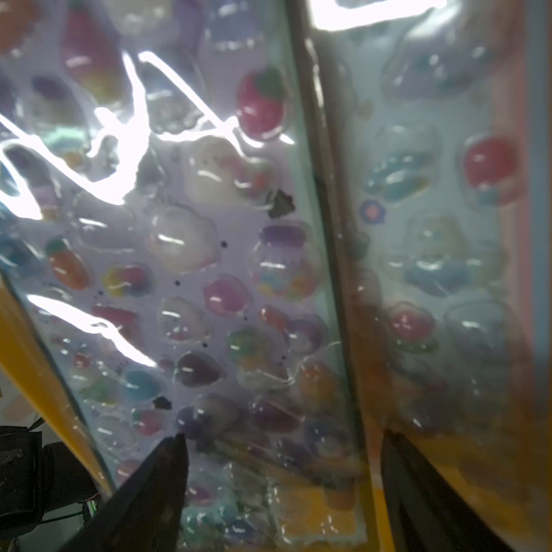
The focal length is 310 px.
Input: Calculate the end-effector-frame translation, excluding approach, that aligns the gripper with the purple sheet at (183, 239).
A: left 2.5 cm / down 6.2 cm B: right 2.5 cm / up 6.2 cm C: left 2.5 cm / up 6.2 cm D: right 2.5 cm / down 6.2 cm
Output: C: left 2.5 cm / up 6.2 cm
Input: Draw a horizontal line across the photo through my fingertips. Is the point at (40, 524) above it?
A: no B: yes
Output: A: no
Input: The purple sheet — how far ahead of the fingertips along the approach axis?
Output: 0.6 cm.
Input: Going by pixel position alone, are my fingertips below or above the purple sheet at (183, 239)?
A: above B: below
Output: B: below
